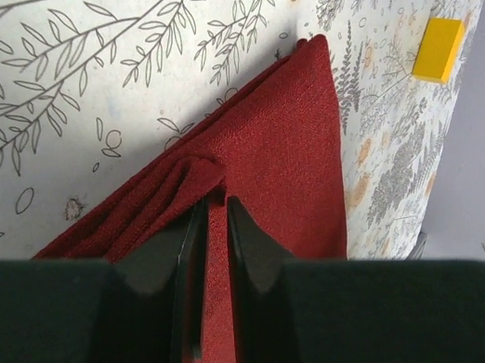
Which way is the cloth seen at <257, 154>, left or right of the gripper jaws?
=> Right
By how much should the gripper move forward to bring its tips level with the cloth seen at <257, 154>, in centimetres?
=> 2.4 cm
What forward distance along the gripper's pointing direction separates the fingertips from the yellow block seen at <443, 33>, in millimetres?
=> 208 mm
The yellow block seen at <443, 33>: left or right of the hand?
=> Right
